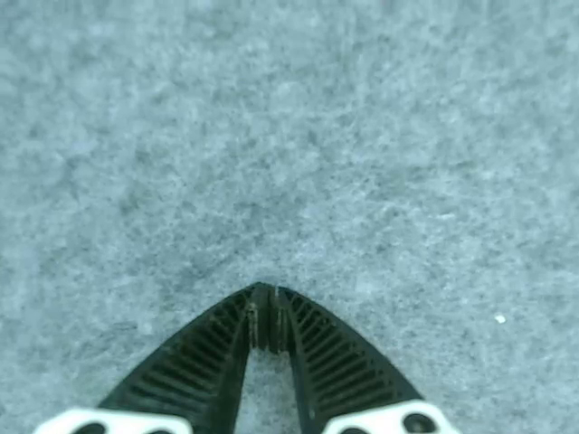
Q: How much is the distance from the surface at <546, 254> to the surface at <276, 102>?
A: Approx. 8.1 cm
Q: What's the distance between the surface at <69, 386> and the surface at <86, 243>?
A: Approx. 4.7 cm
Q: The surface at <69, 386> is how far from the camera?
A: Approx. 12.3 cm
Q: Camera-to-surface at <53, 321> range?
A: Approx. 11.7 cm
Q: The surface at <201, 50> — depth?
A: Approx. 9.8 cm
